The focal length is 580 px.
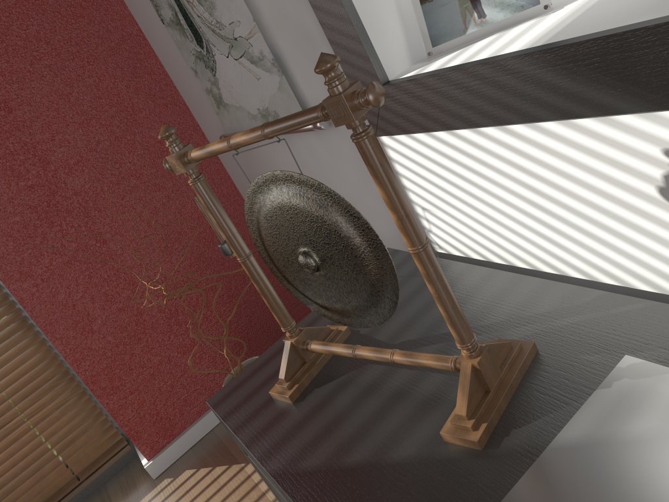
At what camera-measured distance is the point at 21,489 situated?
210cm

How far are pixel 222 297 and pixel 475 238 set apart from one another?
129 cm

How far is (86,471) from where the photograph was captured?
2.21 metres

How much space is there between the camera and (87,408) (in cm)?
218

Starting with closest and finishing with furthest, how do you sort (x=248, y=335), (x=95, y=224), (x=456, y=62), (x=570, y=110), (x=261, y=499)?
(x=570, y=110) < (x=456, y=62) < (x=261, y=499) < (x=95, y=224) < (x=248, y=335)

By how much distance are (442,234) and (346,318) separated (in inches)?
16.6

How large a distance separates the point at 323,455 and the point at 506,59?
0.62m

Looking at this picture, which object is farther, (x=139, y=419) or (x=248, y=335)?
(x=248, y=335)

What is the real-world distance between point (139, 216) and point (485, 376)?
157 cm

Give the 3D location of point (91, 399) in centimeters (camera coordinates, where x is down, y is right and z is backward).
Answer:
(56, -92, -219)

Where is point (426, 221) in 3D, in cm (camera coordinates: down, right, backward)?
(-6, 20, -126)

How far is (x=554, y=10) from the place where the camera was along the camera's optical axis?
2.86 feet

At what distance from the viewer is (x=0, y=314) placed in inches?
79.1

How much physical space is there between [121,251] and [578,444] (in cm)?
171

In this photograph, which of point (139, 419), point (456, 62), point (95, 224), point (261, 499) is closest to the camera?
point (456, 62)

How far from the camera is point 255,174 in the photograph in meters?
1.94

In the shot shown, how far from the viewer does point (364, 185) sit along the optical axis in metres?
1.38

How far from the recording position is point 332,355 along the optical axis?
3.53 ft

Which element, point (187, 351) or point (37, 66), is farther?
point (187, 351)

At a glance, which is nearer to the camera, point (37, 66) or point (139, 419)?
point (37, 66)

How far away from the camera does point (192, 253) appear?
2138mm

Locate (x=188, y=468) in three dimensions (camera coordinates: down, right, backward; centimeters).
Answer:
(79, -53, -209)

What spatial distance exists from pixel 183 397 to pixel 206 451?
216mm
